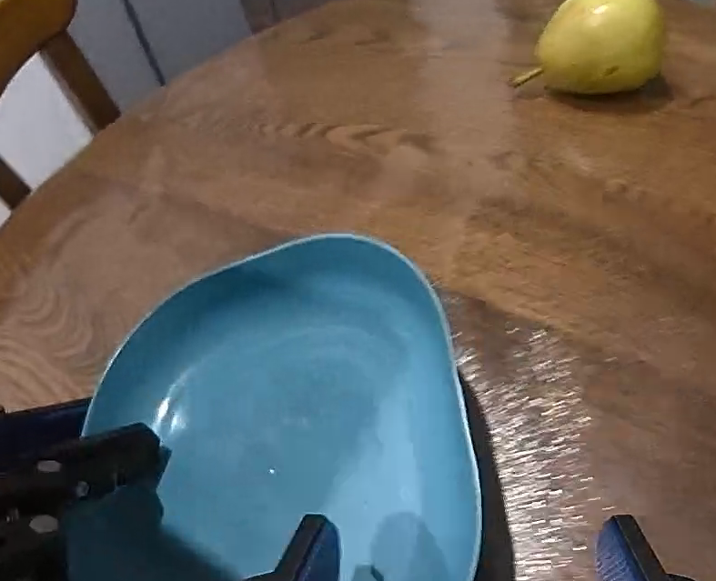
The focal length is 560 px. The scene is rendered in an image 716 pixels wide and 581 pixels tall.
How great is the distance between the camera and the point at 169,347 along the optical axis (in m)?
0.190

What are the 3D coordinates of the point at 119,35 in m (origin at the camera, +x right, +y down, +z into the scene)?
(-0.612, -0.646, 1.211)

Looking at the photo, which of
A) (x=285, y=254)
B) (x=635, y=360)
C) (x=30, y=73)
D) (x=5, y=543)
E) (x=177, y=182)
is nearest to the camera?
(x=5, y=543)

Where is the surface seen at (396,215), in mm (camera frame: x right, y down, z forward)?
(15, -31, 228)

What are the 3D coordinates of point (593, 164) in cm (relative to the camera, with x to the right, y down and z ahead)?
(9.8, -5.7, 22.1)

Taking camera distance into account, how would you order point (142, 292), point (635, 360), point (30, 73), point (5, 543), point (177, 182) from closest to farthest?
point (5, 543)
point (635, 360)
point (142, 292)
point (177, 182)
point (30, 73)

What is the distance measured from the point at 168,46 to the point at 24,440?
4.073 ft

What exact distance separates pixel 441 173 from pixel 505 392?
0.365 feet

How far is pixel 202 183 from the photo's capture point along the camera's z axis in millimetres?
286

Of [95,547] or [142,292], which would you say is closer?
[95,547]

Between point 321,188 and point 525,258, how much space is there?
102mm

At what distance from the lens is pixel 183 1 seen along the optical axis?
103.3 centimetres

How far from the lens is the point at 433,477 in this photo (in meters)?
0.141

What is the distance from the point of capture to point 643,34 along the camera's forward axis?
216mm

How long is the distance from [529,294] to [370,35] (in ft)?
0.829

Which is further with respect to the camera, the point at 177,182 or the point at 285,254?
the point at 177,182

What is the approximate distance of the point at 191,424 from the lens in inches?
7.04

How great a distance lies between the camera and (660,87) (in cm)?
25.1

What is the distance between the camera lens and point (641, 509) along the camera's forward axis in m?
0.128

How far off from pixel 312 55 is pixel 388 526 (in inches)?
12.37

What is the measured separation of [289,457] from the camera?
162 mm

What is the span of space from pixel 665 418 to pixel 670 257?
0.067 m
